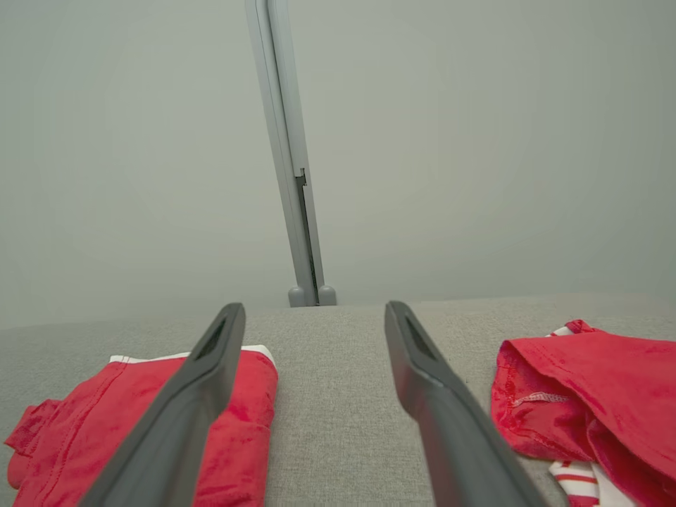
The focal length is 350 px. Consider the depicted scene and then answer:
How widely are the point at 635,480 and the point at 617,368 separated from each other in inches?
2.87

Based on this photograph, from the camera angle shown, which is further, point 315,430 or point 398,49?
point 398,49

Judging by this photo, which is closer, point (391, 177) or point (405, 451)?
point (405, 451)

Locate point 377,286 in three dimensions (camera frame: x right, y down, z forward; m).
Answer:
(0.087, 0.077, 0.794)

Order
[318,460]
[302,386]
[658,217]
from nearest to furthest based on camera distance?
[318,460]
[302,386]
[658,217]

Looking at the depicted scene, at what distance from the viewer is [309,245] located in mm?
789

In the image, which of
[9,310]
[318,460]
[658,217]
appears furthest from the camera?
[9,310]

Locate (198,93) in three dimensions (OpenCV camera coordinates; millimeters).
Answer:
(-267, -307, 667)

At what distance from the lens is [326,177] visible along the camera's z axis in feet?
2.33

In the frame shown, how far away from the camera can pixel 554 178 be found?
0.69 m

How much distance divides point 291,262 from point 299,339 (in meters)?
0.43

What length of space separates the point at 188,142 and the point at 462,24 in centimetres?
53.7

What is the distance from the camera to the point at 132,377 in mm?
253

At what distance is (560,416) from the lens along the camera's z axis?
0.22 meters

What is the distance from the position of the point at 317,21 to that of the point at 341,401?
61.9 centimetres

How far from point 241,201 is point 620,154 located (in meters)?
0.72

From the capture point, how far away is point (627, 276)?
29.54 inches

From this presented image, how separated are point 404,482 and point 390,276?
58.6 cm

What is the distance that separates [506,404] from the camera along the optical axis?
0.26m

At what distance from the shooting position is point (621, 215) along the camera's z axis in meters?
0.70

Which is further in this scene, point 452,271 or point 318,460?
point 452,271

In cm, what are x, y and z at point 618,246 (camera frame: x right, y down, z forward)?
(56.0, -1.2, 73.0)
